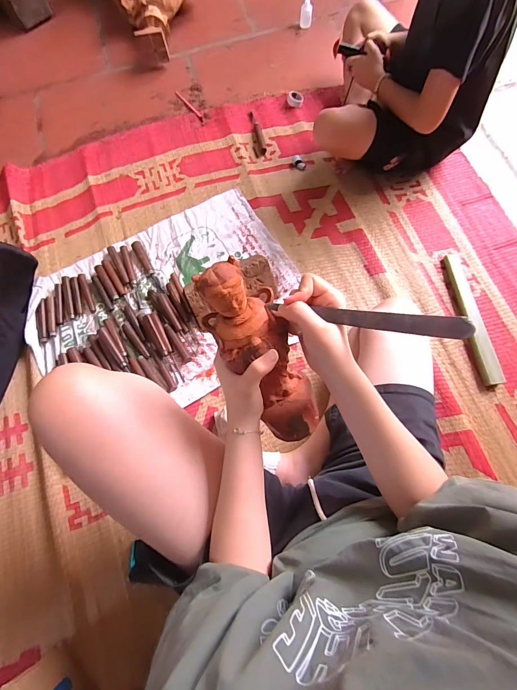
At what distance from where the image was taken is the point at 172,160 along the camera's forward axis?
957 millimetres

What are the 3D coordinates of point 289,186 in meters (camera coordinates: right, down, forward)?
(0.085, -0.438, 0.904)

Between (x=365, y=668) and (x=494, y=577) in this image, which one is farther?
(x=494, y=577)

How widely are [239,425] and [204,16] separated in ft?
4.565

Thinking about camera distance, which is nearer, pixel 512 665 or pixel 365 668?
pixel 512 665

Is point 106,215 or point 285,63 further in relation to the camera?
point 285,63

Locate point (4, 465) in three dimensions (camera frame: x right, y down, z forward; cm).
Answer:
(-55.6, 26.3, 71.3)

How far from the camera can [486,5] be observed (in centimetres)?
51.8

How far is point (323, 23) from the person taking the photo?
42.59 inches

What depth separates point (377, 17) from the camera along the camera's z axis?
0.849m

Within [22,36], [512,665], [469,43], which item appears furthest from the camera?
[22,36]

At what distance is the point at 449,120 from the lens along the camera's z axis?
0.746 metres

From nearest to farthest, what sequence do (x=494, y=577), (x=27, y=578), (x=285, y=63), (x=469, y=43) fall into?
1. (x=494, y=577)
2. (x=469, y=43)
3. (x=27, y=578)
4. (x=285, y=63)

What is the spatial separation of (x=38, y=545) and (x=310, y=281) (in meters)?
0.763

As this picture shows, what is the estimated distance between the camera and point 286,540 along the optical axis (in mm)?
415

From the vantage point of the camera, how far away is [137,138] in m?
0.975

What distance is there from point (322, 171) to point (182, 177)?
0.401 m

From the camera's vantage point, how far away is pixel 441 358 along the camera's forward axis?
746 millimetres

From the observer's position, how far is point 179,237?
86.7 centimetres

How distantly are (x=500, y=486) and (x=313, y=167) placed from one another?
87.2 centimetres

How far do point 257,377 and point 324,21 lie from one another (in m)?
1.352

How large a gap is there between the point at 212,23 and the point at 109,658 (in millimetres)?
1715

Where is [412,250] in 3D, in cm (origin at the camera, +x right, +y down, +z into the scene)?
(39.3, -24.1, 83.2)
